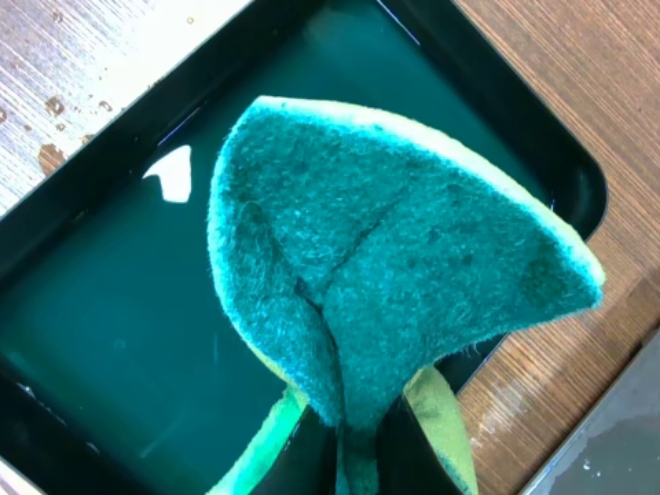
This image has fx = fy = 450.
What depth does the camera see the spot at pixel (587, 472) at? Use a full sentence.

The camera is separated from the spot at pixel (587, 472) by 24.4 cm.

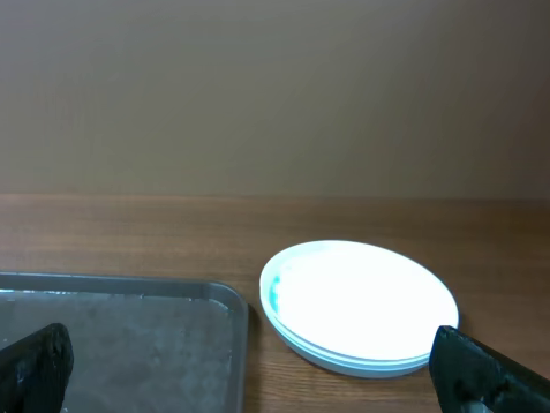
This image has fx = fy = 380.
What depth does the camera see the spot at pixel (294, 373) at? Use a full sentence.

The camera is separated from the spot at pixel (294, 373) by 31.1 cm.

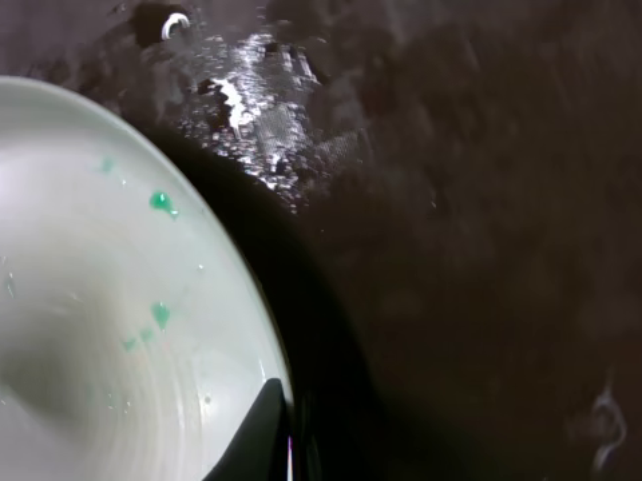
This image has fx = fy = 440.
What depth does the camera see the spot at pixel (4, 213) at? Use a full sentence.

The camera is separated from the spot at pixel (4, 213) by 13.0 cm.

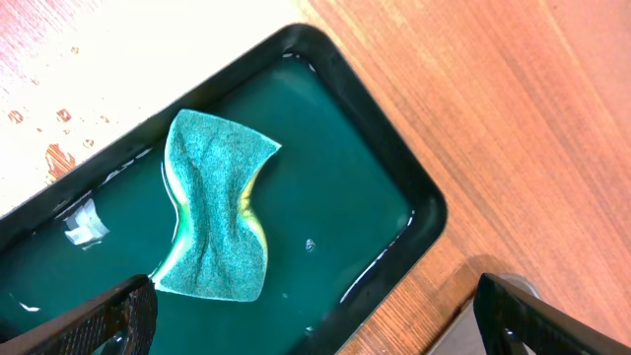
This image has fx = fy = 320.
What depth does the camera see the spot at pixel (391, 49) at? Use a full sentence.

The camera is separated from the spot at pixel (391, 49) by 28.9 cm.

